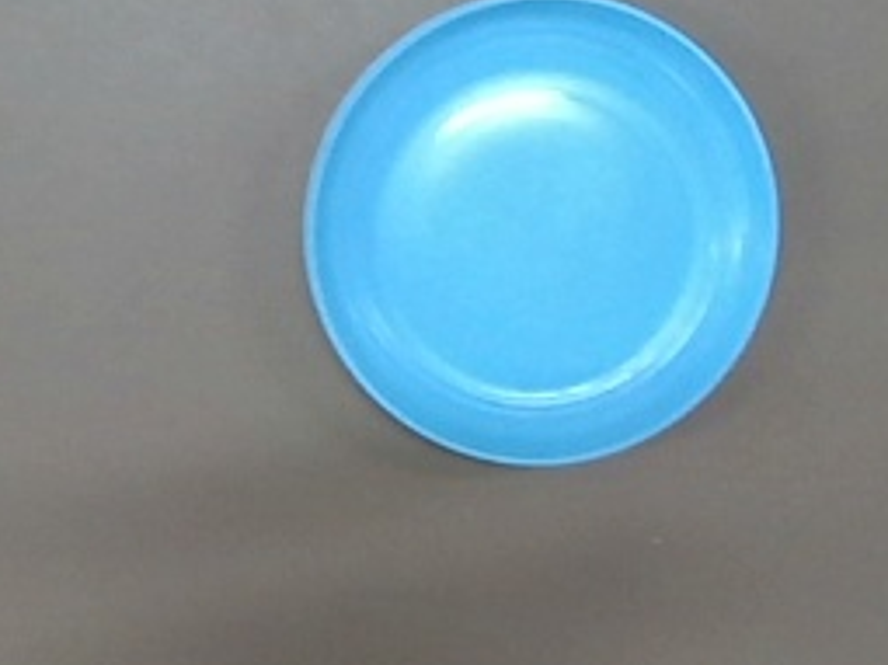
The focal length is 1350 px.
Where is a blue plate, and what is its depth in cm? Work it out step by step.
Pixel: (541, 210)
Edges: (372, 396), (709, 59)
Apparent span = √((709 − 372)² + (396 − 59)²) = 477 px
Physical span ≈ 19.8 cm
Depth = focal length × physical span ÷ apparent span = 1350 × 19.8 ÷ 477 = 56.0 cm
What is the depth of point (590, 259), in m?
0.584
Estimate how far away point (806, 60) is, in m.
0.577
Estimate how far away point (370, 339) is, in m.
0.579
